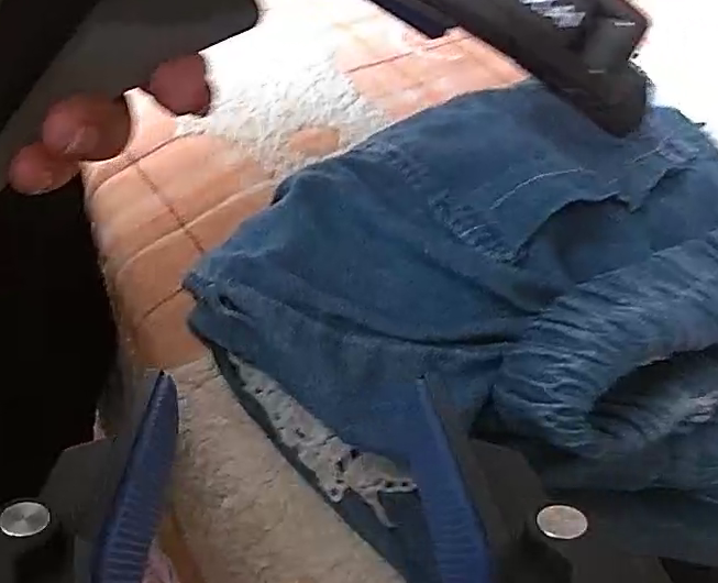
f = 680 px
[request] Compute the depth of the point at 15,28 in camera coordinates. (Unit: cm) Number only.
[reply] 10.9
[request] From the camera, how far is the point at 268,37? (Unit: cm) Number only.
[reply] 31.3
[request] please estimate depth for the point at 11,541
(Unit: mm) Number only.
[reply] 69
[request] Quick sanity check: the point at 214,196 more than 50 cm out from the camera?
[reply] no
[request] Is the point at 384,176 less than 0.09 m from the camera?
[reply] no
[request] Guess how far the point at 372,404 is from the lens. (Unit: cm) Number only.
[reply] 17.2
